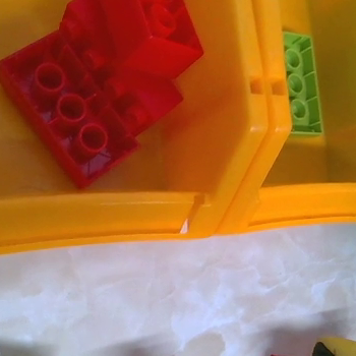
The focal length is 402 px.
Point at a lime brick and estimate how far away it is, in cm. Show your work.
Pixel: (299, 77)
Edges: (297, 32), (308, 135)
Apparent span = √((308 − 297)² + (135 − 32)²) = 104 px
Physical span ≈ 6.3 cm
Distance = focal length × physical span ÷ apparent span = 402 × 6.3 ÷ 104 = 24.4 cm
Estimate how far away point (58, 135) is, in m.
0.181
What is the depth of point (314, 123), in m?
0.247
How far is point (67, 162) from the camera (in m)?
0.180
